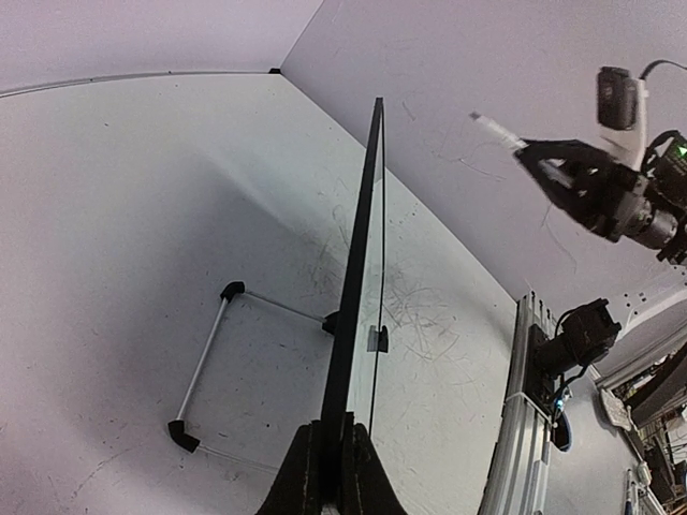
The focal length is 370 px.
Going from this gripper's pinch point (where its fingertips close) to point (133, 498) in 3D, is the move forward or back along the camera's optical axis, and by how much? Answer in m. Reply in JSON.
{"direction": "forward", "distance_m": 0.078}

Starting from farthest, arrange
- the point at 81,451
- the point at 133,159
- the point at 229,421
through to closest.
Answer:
1. the point at 133,159
2. the point at 229,421
3. the point at 81,451

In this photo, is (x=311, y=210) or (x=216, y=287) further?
(x=311, y=210)

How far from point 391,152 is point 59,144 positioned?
61.1 cm

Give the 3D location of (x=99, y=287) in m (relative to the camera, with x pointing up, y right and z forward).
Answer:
(-0.029, -0.188, 0.250)

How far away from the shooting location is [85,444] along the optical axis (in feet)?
0.573

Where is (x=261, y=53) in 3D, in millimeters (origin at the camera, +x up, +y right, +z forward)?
(427, -158, 700)

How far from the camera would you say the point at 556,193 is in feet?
0.866

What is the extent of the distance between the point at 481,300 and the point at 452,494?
1.169 ft

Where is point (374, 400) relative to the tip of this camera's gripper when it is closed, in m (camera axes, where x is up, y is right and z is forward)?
(-0.094, 0.038, 0.241)

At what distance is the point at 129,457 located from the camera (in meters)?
0.188

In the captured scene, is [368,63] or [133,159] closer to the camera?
[133,159]

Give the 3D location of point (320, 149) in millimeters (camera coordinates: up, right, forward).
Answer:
(172, -24, 607)

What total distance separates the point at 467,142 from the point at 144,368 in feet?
2.150

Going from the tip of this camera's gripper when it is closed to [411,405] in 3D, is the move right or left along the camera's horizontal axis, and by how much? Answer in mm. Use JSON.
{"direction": "right", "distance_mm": 81}

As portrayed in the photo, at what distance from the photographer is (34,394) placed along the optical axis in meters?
0.172

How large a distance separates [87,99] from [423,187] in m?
0.623

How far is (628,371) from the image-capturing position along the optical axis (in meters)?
0.612

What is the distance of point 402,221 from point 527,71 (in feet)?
1.239

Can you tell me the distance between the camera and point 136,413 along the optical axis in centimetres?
21.0

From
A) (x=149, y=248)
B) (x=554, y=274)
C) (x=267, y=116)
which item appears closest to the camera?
(x=149, y=248)

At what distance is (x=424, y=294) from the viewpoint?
0.505 metres

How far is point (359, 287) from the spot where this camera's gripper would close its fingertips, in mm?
45

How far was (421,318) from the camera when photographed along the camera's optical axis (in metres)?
0.464

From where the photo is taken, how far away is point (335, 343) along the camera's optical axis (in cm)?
9.7

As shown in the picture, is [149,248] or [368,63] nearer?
[149,248]

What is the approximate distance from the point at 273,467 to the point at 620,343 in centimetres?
78.9
